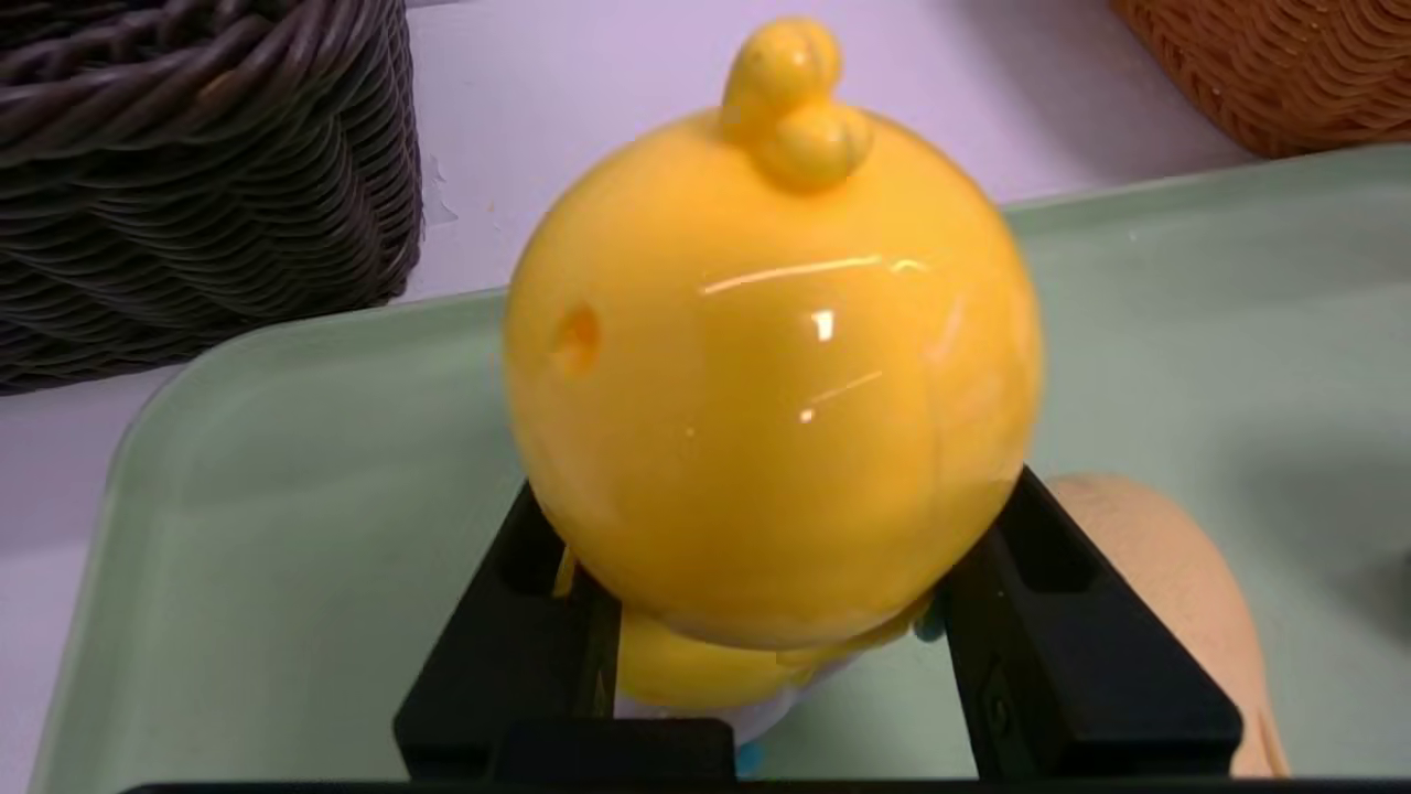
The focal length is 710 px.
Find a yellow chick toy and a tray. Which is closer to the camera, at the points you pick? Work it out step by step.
Yellow chick toy: at (776, 360), depth ≈ 7.1 cm
Tray: at (315, 472), depth ≈ 17.3 cm
Compare the depths: 7.1 < 17.3
Closer to the camera: yellow chick toy
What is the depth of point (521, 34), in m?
0.272
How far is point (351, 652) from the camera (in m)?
0.151
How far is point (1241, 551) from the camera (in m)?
0.157
